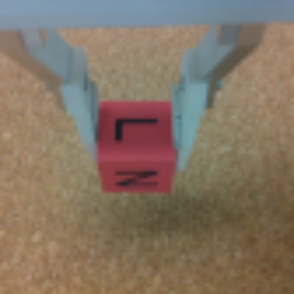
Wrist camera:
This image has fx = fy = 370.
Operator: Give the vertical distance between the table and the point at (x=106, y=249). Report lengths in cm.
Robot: 0.0 centimetres
